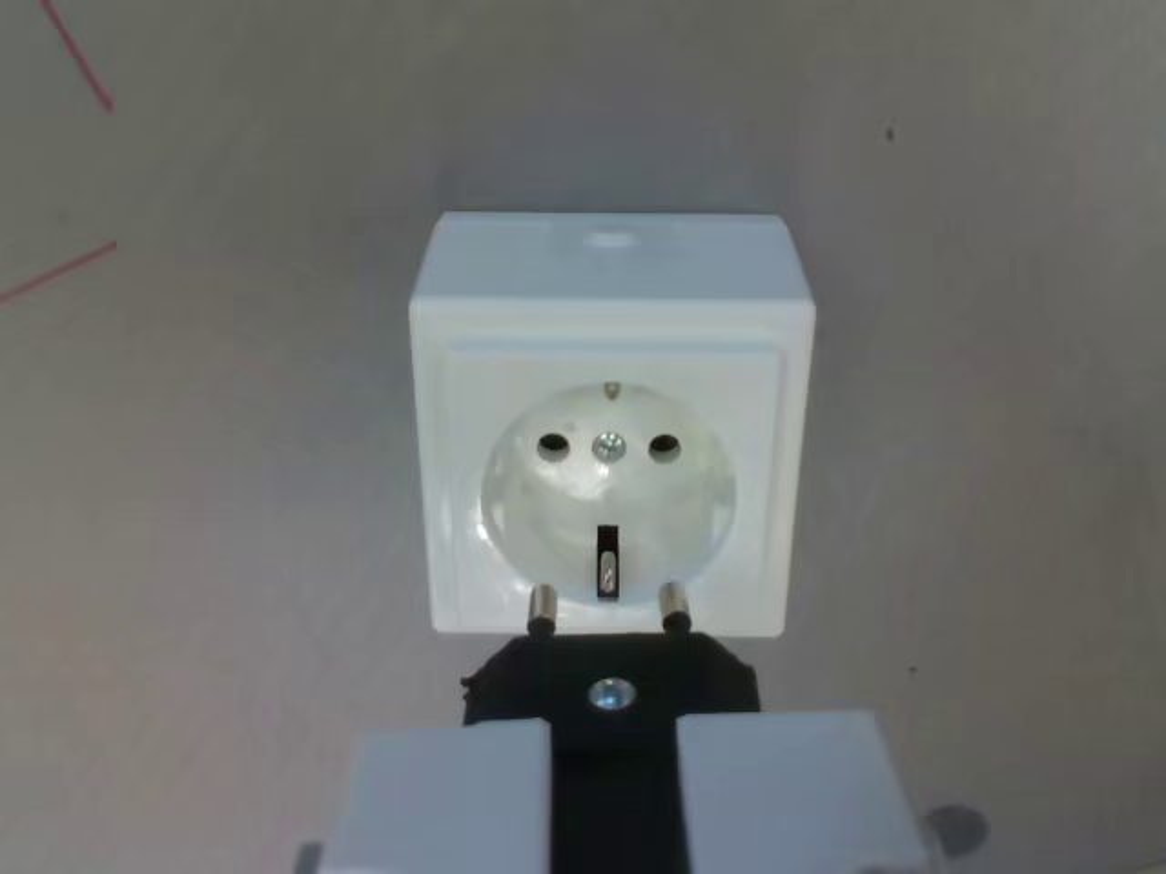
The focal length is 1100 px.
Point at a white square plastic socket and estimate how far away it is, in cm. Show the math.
Location: (613, 363)
Opposite edges: (418, 421), (803, 425)
Span in pixels = √((803 − 418)² + (425 − 421)²) = 385 px
Actual span ≈ 5.8 cm
Depth = focal length × actual span ÷ span in pixels = 1100 × 5.8 ÷ 385 = 16.6 cm
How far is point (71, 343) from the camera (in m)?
0.216
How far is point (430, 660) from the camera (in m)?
0.249
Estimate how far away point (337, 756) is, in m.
0.262
